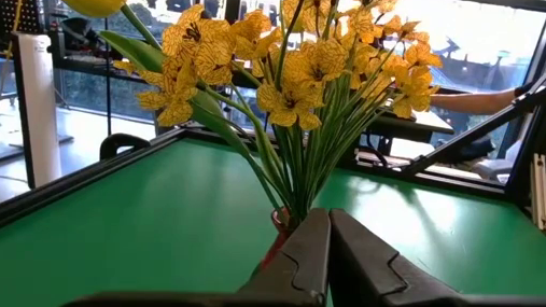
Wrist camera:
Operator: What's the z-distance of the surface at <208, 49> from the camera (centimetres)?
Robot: About 18.0 cm.
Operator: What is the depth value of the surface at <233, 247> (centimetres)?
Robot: About 43.5 cm.
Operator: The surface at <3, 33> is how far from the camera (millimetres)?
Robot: About 2073 mm.
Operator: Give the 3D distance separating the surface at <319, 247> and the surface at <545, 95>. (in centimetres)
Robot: About 77.6 cm.
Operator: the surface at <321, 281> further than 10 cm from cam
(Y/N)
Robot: N.
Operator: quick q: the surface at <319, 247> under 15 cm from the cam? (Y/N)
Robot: Y.
